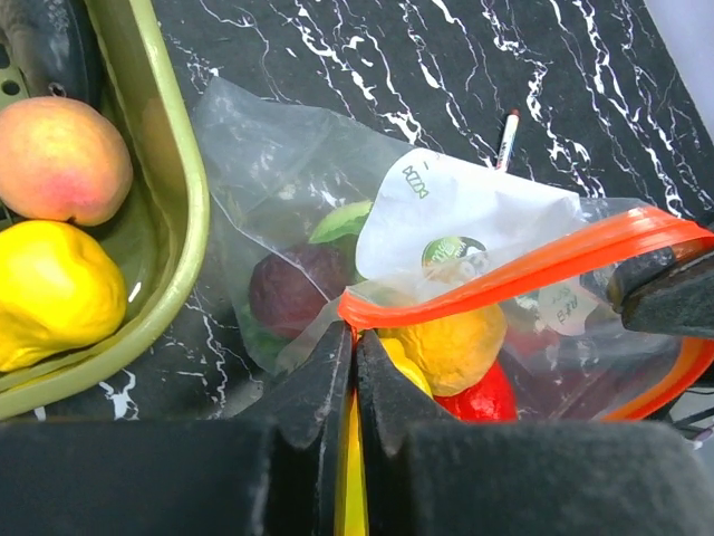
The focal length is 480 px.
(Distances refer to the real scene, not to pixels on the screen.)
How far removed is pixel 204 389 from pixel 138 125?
0.186 meters

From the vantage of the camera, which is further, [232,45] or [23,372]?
[232,45]

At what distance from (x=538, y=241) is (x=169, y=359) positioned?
0.287 meters

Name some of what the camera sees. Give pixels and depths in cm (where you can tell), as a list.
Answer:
- dark purple ball (286,293)
- red-orange zipper (520,268): 12.2 cm
- yellow pear (46,293): 23.9 cm

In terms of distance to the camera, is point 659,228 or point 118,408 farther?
point 118,408

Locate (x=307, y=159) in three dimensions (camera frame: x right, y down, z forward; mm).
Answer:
(-40, -88, 391)

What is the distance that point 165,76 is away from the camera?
7.78 inches

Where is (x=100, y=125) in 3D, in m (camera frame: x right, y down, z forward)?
(-0.141, -0.078, 0.265)

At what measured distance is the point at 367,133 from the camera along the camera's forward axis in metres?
0.417

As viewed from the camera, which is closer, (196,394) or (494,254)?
(494,254)

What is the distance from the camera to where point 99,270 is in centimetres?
26.5

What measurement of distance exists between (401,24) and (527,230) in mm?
377

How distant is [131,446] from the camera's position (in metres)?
0.033

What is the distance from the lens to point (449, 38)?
46.6cm

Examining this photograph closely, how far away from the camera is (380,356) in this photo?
11.0 cm

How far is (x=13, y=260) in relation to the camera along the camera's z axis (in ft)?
0.780

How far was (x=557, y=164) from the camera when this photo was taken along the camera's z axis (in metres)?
0.505

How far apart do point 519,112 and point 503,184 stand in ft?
1.282
